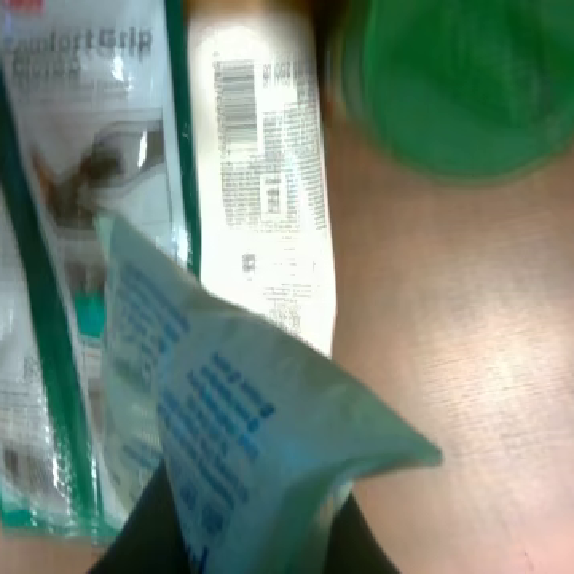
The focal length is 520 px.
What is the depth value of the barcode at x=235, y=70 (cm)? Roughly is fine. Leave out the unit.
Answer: 16
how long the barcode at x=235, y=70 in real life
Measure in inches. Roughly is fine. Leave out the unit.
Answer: 1
